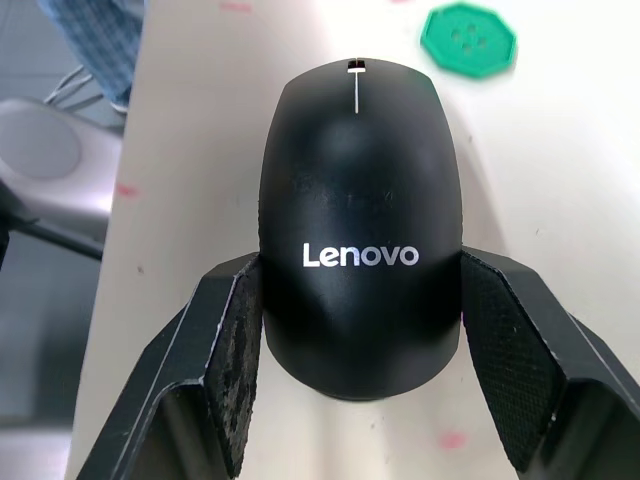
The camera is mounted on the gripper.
Question: Any idea how wide the mouse is?
Answer: About 5.1 cm

Question: Looking at this picture, how long is the mouse?
Answer: About 9.1 cm

Question: What's the length of the vector from the mouse located at x=361, y=202 to the green octagonal disc located at x=465, y=37?
Answer: About 14.7 cm

Question: Is the green octagonal disc or the mouse the nearer one?
Answer: The mouse

